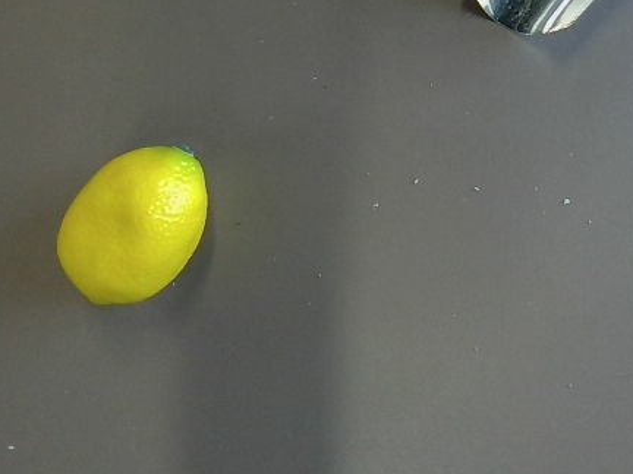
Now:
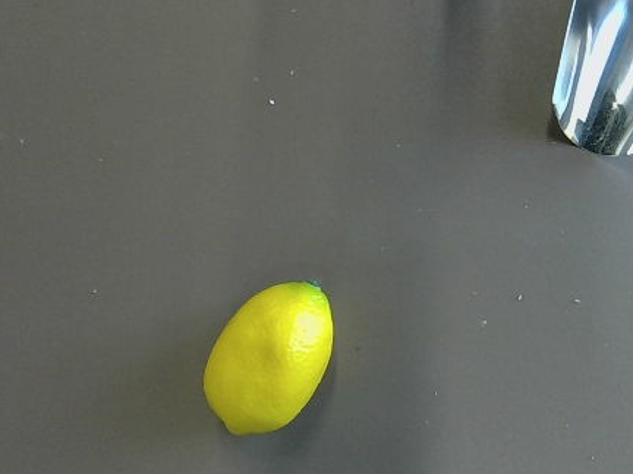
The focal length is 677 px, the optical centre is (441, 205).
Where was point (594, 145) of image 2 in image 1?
[511, 20]
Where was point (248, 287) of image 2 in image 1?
[120, 149]
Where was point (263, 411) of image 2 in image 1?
[119, 281]
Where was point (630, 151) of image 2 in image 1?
[548, 29]
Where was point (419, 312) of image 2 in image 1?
[307, 189]
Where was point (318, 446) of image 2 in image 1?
[192, 322]
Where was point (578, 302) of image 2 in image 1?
[477, 189]
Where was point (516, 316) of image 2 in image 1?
[411, 200]
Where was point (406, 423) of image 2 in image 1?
[286, 303]
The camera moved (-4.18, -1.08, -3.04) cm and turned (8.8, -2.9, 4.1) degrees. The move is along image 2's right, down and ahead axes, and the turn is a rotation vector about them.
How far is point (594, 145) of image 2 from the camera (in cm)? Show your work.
In image 1: (511, 20)
Lens distortion: small
With the camera's turn undone = (511, 20) rotated by (-8.8, 2.9, -4.1) degrees = (534, 122)
Parallax in x = 534 - 594 = -60 px
Pixels from centre = 534 - 441 = 93 px
Depth = (focal length * move right - pixels from centre * move ahead) / parallax = (677 * (-4.18) - 93 * (-3.04)) / (-60) = (-2829.86 - (-282.72)) / (-60) = -2547.14 / (-60) = 42.5 cm
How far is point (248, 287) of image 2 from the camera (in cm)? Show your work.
In image 1: (120, 149)
Lens distortion: small
With the camera's turn undone = (120, 149) rotated by (-8.8, 2.9, -4.1) degrees = (161, 275)
Parallax in x = 161 - 248 = -87 px
Pixels from centre = 161 - 441 = -280 px
Depth = (focal length * move right - pixels from centre * move ahead) / parallax = (677 * (-4.18) - (-280) * (-3.04)) / (-87) = (-2829.86 - 851.2) / (-87) = -3681.06 / (-87) = 42.3 cm
